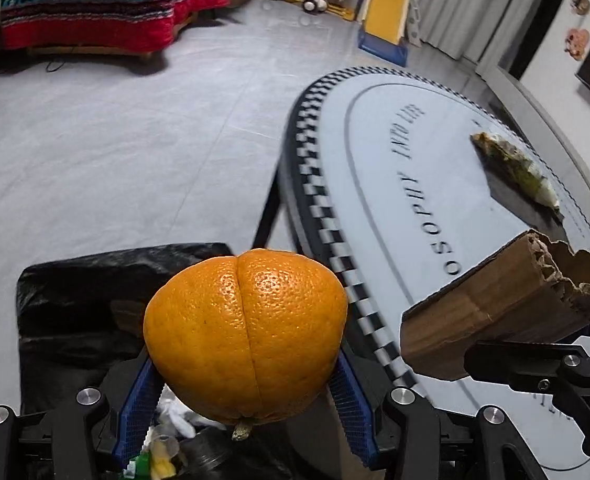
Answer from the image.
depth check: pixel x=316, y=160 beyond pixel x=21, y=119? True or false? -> false
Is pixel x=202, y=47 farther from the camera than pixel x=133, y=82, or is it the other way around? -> Pixel x=202, y=47 is deeper.
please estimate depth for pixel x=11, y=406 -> Pixel x=11, y=406 sits about 14 in away.
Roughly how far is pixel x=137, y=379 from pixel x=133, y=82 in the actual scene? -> approx 50 in
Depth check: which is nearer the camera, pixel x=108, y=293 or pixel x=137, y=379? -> Going with pixel x=137, y=379.
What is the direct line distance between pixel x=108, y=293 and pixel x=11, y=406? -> Approximately 14 in.
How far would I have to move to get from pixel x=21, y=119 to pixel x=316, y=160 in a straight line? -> Straight line: 44 in.
